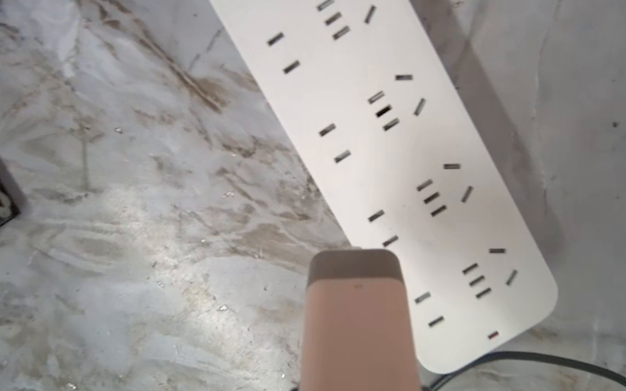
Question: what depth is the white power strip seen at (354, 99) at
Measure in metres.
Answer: Roughly 0.160 m.

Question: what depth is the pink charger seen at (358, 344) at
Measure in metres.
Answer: Roughly 0.075 m.

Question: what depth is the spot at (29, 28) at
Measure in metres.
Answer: Roughly 0.207 m.

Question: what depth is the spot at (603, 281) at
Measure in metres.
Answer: Roughly 0.178 m.

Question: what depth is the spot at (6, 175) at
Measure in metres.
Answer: Roughly 0.219 m.

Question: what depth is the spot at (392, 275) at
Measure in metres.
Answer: Roughly 0.084 m.

